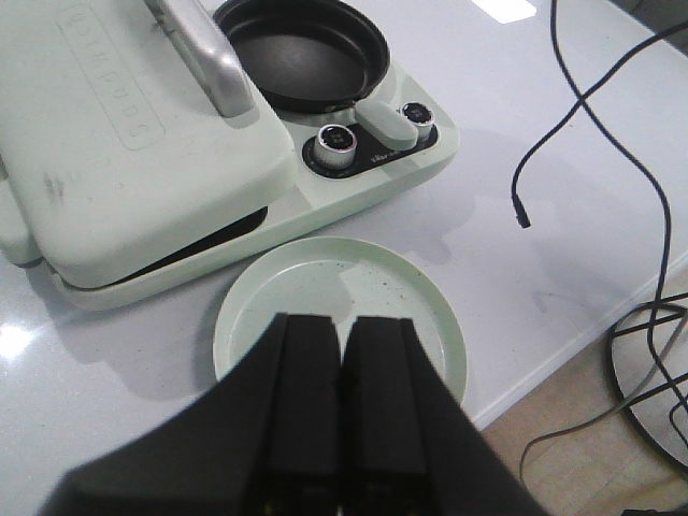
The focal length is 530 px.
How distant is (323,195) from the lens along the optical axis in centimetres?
40.9

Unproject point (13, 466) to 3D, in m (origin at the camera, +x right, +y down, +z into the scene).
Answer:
(-0.199, 0.139, 0.318)

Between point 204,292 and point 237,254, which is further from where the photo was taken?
point 204,292

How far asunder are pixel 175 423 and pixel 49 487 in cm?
31.1

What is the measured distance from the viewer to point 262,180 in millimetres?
334

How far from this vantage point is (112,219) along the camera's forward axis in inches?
12.14

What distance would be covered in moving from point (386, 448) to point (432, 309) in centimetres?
35.8

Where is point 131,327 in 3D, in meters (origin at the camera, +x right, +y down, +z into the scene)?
(-0.154, 0.067, 0.382)

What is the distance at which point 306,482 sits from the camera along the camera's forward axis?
70mm

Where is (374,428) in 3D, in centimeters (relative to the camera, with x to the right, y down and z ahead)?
(0.4, 2.8, 7.7)

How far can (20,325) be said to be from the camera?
367 millimetres

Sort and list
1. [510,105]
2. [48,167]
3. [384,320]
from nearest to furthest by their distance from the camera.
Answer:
1. [384,320]
2. [48,167]
3. [510,105]

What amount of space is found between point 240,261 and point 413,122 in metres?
0.19

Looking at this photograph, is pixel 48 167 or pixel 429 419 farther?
pixel 48 167

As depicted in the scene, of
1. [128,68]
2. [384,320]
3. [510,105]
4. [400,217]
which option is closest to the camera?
[384,320]

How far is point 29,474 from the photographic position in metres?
0.32

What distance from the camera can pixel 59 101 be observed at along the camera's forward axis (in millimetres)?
347

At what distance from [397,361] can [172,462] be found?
4.3 centimetres

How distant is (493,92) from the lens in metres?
0.63

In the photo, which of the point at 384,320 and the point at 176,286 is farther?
the point at 176,286

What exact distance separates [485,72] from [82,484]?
668 mm

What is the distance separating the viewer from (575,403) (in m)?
1.25
